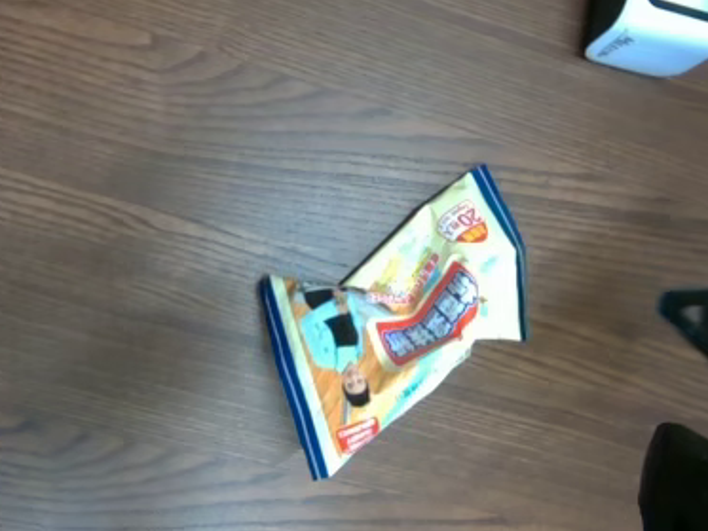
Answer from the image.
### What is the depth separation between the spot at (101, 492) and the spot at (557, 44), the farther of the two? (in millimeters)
83 mm

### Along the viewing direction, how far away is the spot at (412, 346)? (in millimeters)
421 mm

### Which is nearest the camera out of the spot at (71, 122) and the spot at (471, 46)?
the spot at (71, 122)

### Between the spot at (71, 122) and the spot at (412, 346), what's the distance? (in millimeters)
284 mm

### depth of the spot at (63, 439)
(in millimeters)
417 mm

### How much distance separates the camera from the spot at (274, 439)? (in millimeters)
453 mm

